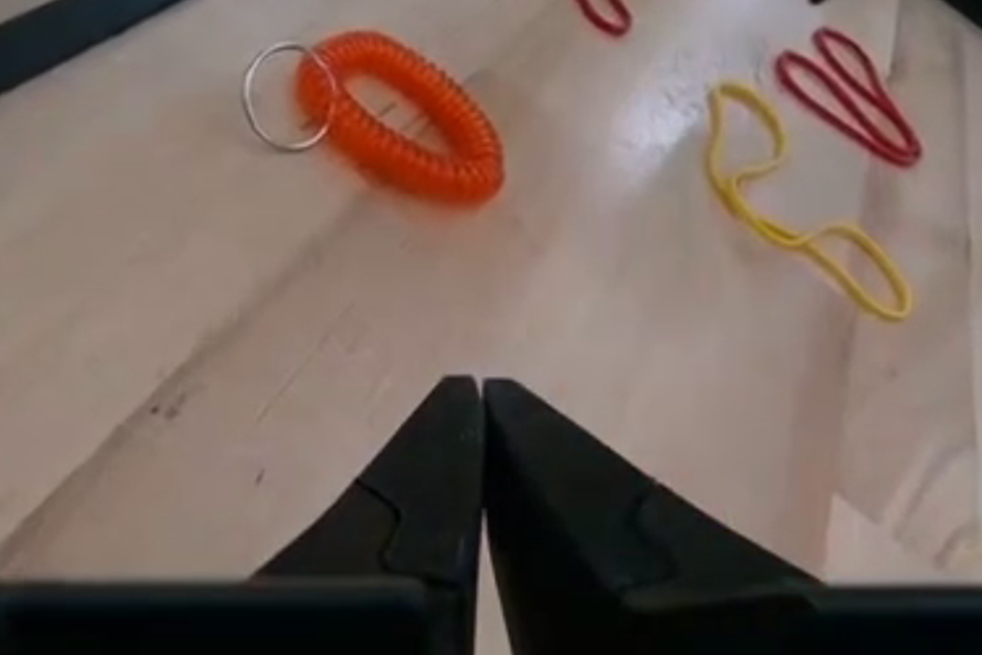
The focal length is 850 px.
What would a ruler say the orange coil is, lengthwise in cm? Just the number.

6.0

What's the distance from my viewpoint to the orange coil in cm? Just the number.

21.0

